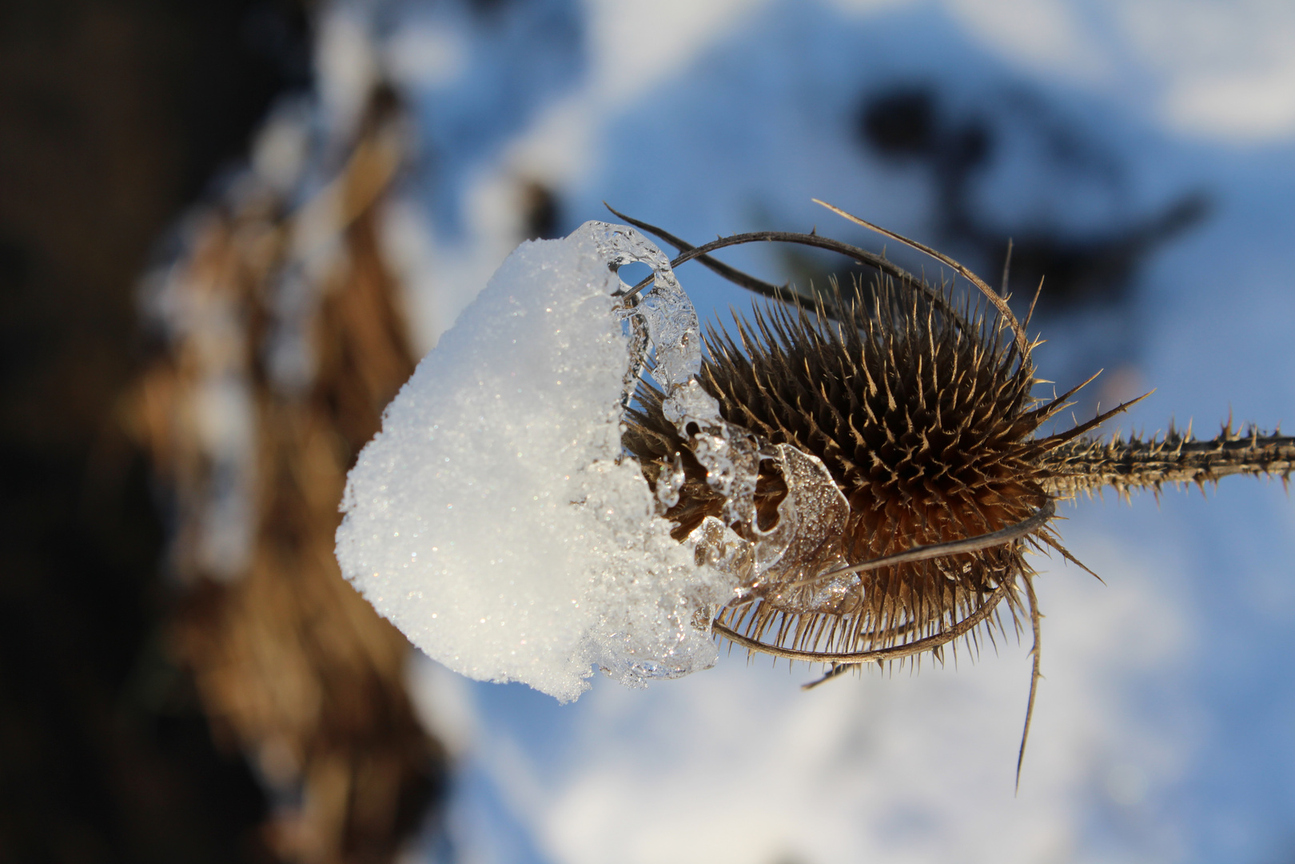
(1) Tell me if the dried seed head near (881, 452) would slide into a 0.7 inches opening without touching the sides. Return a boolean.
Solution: false
